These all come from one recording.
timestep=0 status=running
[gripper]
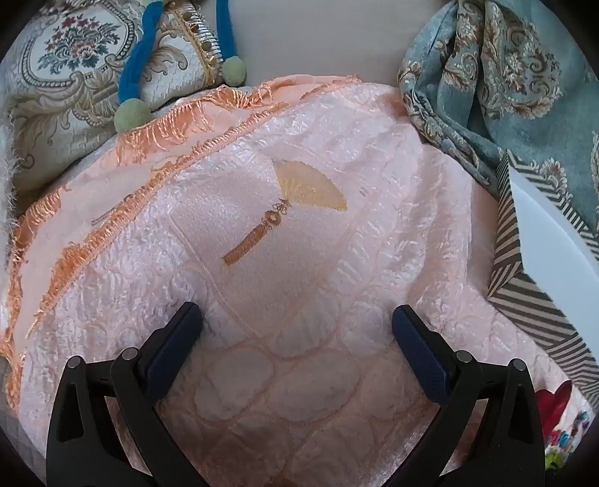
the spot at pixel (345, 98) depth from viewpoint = 26.3 centimetres
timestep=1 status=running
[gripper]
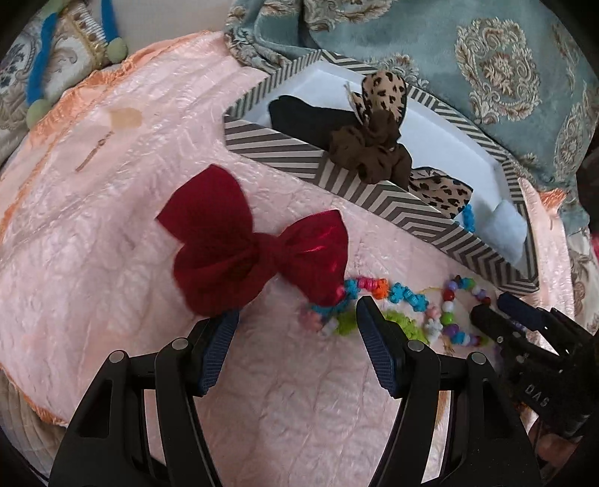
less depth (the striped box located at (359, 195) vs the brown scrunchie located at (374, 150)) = the brown scrunchie
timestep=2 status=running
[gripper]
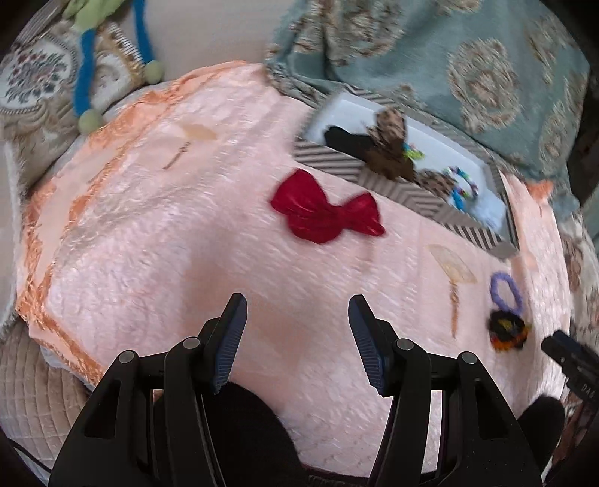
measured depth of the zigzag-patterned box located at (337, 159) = 23.8 centimetres
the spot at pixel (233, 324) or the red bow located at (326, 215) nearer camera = the spot at pixel (233, 324)
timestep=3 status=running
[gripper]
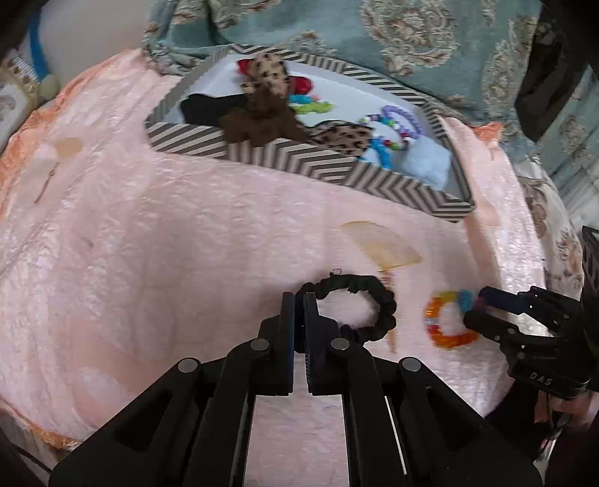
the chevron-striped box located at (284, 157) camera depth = 17.5 centimetres
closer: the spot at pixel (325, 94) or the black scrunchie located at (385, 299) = the black scrunchie located at (385, 299)
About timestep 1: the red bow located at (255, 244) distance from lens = 11.5 centimetres
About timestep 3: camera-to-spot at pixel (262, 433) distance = 10.2 centimetres
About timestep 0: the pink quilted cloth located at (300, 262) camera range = 12.5 centimetres
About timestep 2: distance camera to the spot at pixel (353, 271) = 19.7 centimetres
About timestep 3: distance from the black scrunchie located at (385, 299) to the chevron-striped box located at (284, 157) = 13.2 centimetres
